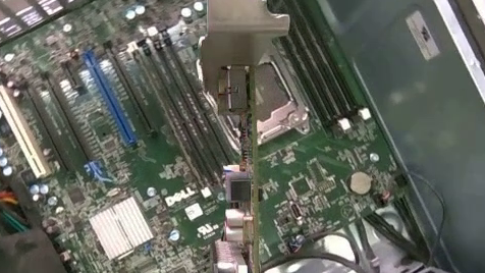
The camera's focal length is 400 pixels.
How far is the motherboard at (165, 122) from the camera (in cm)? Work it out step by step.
True span ≈ 31.3 cm
Edges: (16, 192), (336, 44)
Span in the image = sqrt((336 - 16)^2 + (192 - 44)^2) = 353 px
Depth = focal length * true span / span in the image = 400 * 31.3 / 353 = 35.5 cm
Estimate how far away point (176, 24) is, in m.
0.361
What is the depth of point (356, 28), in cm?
32.8
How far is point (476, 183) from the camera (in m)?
0.272
